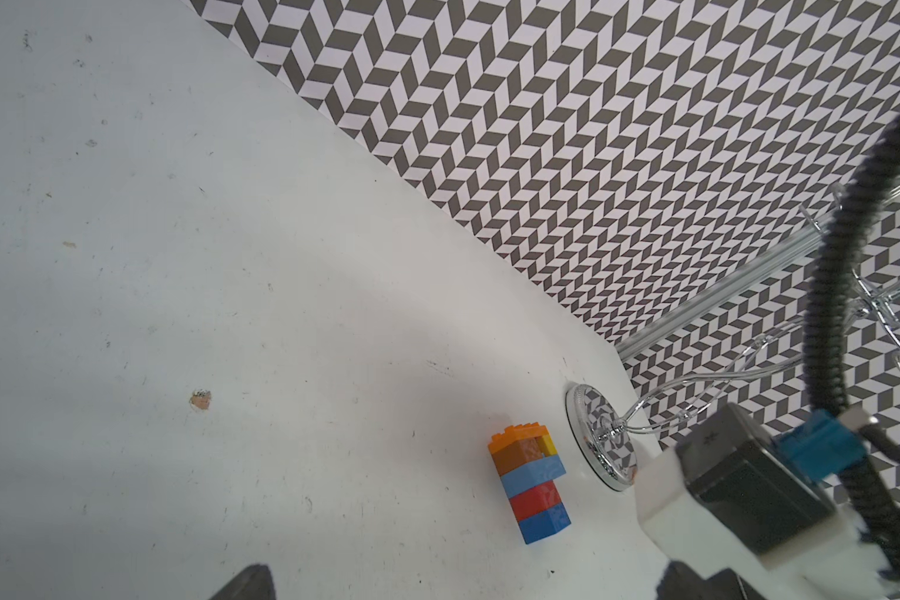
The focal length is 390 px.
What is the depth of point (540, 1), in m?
0.431
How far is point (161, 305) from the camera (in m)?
0.217
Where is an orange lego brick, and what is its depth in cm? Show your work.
Position in the image: (523, 451)
Endpoints: (495, 464), (539, 445)
Size in the image = sqrt((539 - 495)^2 + (464 - 445)^2) = 48 px
Physical size ≈ 4.5 cm
Depth = focal length * physical size / size in the image = 390 * 4.5 / 48 = 36.6 cm
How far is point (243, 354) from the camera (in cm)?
23.8
